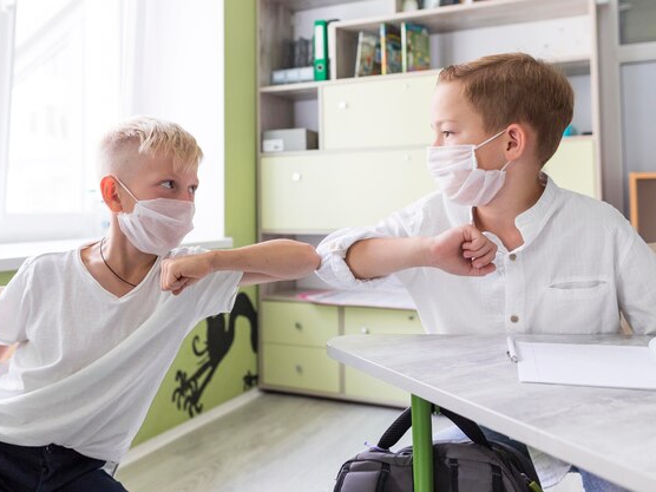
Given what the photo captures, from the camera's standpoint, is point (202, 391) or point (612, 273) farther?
point (202, 391)

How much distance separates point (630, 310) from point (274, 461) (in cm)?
148

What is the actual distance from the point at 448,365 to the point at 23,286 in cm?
80

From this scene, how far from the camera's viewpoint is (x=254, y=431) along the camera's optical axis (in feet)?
8.59

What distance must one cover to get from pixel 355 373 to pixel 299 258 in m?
1.82

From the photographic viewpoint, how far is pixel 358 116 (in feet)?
9.63

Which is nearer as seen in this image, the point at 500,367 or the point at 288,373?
the point at 500,367

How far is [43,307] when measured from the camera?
1.16 meters

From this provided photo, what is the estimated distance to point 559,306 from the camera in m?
1.20

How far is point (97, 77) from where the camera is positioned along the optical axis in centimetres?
280

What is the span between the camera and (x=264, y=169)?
3.18 m

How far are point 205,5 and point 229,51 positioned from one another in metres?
0.24

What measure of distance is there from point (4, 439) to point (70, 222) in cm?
177

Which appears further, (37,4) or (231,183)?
(231,183)

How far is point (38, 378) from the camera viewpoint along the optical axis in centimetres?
113

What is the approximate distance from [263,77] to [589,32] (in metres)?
1.55

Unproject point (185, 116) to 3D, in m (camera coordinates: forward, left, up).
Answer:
(3.02, 0.69, 0.63)

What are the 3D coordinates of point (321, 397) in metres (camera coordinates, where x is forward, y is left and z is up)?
(3.06, 0.03, -0.74)

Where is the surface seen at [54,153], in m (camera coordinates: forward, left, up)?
(2.63, 1.17, 0.39)

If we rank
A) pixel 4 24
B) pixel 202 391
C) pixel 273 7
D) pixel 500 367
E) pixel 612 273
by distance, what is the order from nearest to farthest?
pixel 500 367, pixel 612 273, pixel 4 24, pixel 202 391, pixel 273 7

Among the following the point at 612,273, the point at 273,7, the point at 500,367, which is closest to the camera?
the point at 500,367

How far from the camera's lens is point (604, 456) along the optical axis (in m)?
0.55

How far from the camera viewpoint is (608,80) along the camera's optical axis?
2813mm
